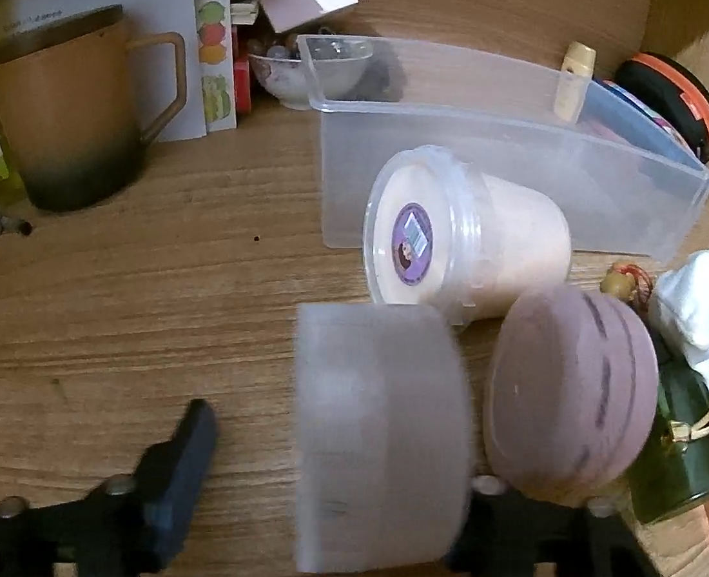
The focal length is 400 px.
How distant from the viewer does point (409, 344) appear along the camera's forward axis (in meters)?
0.081

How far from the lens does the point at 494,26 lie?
1.165 ft

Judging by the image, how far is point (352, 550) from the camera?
63 millimetres

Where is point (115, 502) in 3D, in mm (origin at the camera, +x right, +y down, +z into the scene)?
(-49, 45, 63)

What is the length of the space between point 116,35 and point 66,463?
212 millimetres

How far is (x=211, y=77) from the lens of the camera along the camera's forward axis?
0.803ft

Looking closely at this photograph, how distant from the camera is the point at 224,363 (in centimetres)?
13.9

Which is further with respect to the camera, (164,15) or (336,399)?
(164,15)

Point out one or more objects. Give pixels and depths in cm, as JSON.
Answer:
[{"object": "pale translucent cylinder", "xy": [378, 439], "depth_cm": 6.4}, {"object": "mauve macaron-shaped case", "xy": [571, 394], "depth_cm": 8.3}, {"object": "lidded tub", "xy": [468, 239], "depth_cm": 11.2}]

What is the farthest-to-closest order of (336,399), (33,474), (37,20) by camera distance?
1. (37,20)
2. (33,474)
3. (336,399)

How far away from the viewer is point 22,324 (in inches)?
5.33

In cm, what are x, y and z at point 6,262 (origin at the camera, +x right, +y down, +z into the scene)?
(-19.6, -1.8, 16.0)

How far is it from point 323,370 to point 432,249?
0.069m

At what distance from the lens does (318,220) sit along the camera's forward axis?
206mm

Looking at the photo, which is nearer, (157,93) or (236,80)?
(157,93)

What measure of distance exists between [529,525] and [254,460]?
8.5cm

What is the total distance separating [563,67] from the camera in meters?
0.383

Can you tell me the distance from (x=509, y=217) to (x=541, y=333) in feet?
0.150
